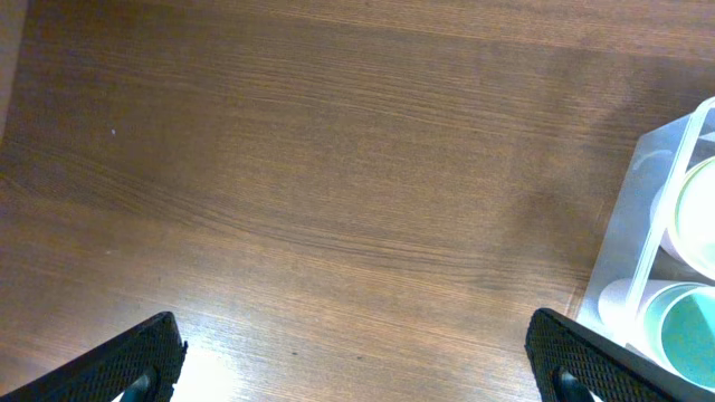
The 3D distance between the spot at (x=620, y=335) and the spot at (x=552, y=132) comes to 21.1 cm.
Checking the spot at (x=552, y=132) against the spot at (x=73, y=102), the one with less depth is the spot at (x=552, y=132).
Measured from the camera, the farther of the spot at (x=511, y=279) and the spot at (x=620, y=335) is the spot at (x=511, y=279).
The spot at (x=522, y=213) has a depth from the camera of 39.4 cm.
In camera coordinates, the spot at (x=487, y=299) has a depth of 39.6 cm.
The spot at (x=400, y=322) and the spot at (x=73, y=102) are 51.7 cm apart.
